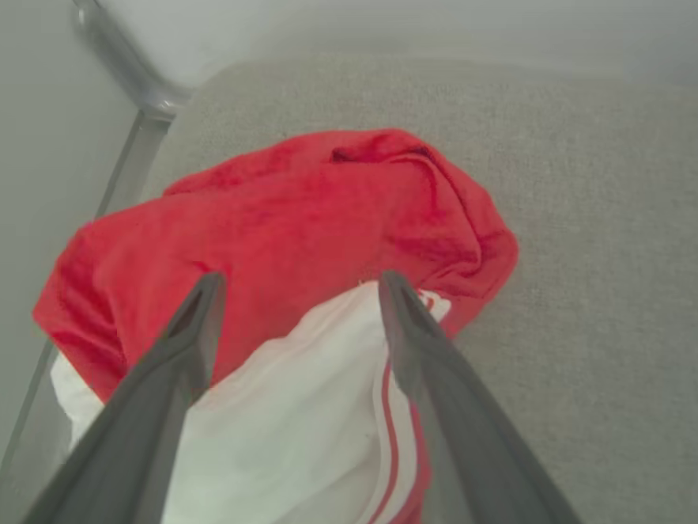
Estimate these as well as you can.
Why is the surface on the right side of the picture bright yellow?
It isn't yellow; it's grey.
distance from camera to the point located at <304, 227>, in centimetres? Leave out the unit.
17.6
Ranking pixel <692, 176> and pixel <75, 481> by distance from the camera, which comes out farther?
pixel <692, 176>
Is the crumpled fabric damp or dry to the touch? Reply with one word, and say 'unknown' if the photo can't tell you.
Unknown
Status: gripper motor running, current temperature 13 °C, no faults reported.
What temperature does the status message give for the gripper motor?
13 °C
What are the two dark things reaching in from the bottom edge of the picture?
They are the fingers of a gripper.
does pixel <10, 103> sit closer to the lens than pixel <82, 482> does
nope
